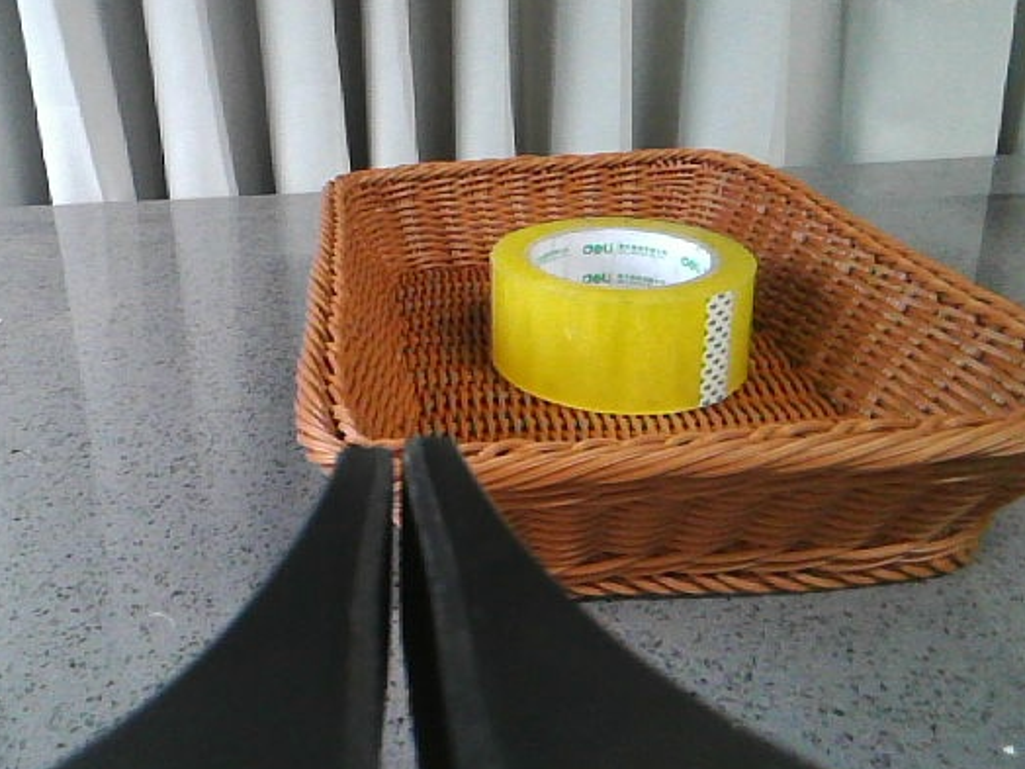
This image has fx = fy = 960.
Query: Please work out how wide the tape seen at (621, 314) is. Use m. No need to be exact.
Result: 0.11 m.
